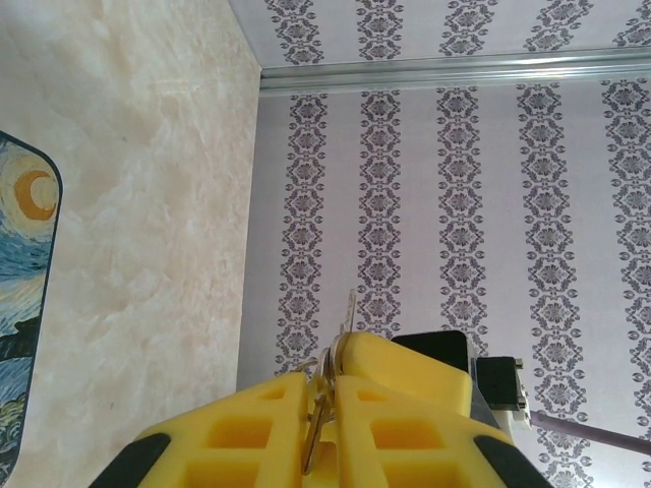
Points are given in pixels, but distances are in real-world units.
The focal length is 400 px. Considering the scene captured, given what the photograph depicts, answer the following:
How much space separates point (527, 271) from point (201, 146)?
517 millimetres

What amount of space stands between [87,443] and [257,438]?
0.937 ft

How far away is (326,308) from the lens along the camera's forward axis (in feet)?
2.188

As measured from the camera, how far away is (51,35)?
251mm

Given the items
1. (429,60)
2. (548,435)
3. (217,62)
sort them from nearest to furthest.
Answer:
(217,62), (548,435), (429,60)

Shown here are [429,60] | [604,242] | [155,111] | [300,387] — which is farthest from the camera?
[429,60]

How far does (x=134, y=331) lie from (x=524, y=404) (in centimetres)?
29.8

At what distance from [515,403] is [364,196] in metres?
0.544

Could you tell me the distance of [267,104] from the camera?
0.761 meters

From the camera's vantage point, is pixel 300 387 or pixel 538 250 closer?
pixel 300 387

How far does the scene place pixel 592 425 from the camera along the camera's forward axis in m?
0.573

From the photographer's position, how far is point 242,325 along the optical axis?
2.224 ft

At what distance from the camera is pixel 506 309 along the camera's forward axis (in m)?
0.622

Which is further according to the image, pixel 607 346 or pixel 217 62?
pixel 607 346

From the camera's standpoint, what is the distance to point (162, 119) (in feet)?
1.245

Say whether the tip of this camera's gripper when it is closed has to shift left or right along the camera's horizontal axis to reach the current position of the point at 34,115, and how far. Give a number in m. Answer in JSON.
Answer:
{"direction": "left", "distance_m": 0.173}

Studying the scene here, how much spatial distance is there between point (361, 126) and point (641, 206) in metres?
0.467

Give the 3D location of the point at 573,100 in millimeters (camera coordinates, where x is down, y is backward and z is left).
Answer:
(-250, -670, -431)

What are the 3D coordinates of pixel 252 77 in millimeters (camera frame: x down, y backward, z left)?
(-273, -642, 106)

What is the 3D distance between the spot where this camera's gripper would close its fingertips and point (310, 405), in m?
0.010

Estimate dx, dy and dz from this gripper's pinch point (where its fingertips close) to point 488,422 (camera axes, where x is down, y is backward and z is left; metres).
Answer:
(0.018, -0.025, -0.050)

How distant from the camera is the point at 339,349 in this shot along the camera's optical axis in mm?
103

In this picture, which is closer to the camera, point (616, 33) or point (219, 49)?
point (219, 49)

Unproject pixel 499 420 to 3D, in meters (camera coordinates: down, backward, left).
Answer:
(0.075, -0.172, -0.079)

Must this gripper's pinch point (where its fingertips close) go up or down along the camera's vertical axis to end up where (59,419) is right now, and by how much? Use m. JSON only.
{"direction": "down", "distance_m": 0.079}

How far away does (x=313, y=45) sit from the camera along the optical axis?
68.0cm

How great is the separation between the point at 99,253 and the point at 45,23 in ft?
0.500
